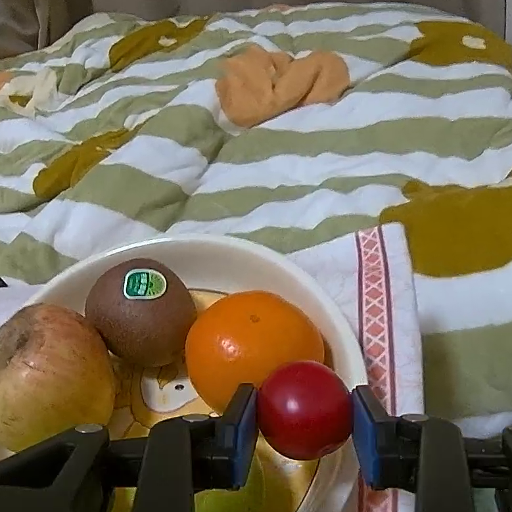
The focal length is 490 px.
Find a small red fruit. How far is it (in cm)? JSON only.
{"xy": [305, 418], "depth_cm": 12.6}
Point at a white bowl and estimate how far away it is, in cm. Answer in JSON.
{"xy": [58, 284], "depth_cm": 25.1}
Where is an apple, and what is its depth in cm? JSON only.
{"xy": [42, 376], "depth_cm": 17.6}
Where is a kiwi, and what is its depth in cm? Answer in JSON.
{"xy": [140, 313], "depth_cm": 22.1}
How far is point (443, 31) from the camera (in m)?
0.841
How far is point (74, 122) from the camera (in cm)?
79.8
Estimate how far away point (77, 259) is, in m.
0.552
